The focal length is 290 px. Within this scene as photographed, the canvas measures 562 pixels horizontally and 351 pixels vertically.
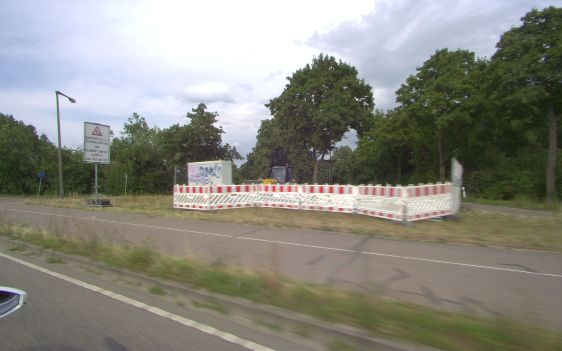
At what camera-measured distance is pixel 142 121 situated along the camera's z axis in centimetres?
5134

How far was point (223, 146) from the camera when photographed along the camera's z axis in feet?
120

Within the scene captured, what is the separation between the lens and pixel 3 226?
8182mm

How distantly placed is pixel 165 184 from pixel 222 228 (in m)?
37.0

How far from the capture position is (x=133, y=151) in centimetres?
3726

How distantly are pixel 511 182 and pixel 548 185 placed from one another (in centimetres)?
259

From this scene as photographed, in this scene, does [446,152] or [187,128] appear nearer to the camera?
[187,128]

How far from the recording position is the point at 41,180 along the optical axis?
1398 inches

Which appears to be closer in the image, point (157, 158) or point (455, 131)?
point (455, 131)

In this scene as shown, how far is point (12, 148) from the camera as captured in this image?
32803 millimetres

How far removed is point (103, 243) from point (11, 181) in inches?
1556

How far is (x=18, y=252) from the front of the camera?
6.52 m

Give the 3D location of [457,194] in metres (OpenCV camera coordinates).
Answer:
(6.25, 0.45, 10.19)

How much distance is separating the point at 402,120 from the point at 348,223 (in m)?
23.5

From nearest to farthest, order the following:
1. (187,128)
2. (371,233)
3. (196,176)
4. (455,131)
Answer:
(371,233)
(196,176)
(455,131)
(187,128)

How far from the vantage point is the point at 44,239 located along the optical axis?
6.80 metres

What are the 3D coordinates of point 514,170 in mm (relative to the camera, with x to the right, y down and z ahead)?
(17075, -709, 21085)

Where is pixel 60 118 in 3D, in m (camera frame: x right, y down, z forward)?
(-16.13, -4.41, 21.01)

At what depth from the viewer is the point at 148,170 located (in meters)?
37.1

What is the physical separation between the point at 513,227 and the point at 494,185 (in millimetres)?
17951

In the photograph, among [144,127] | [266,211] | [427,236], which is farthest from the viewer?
[144,127]

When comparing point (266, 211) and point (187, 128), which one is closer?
point (266, 211)

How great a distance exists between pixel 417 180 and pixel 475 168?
6.94 m
